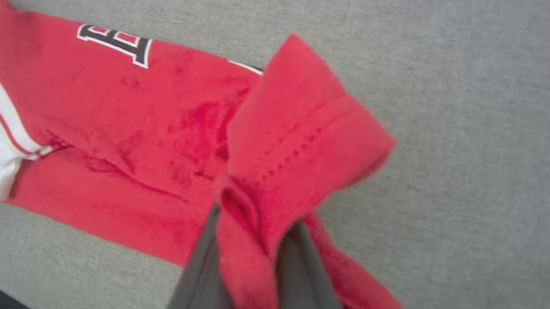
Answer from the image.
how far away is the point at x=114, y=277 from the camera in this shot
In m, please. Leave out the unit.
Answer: 0.182
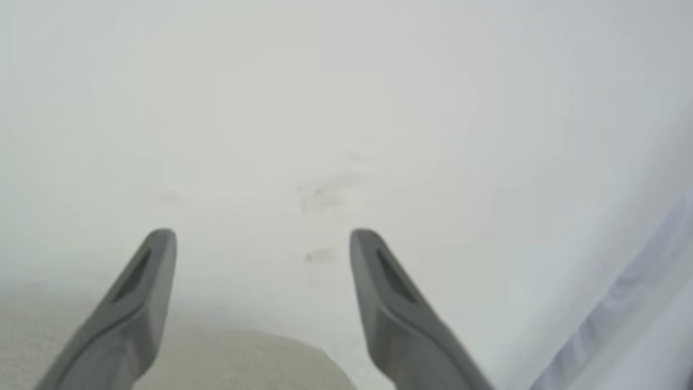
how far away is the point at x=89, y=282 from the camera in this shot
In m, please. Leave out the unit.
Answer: 0.495
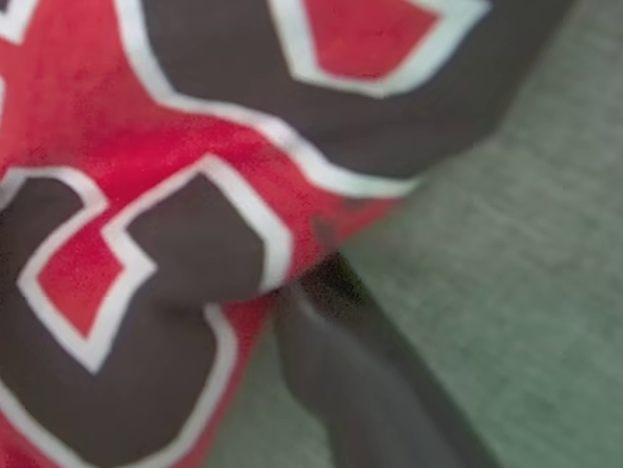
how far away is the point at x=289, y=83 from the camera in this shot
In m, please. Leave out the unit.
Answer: 0.077
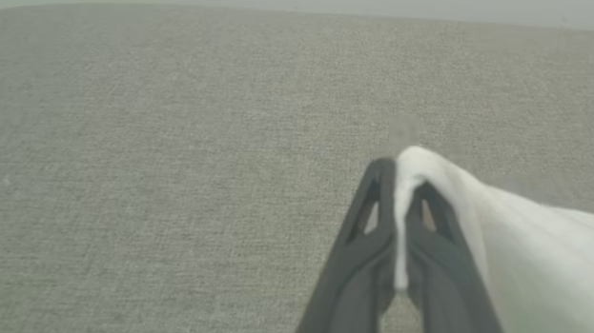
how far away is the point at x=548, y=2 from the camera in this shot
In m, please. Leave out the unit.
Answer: 0.549
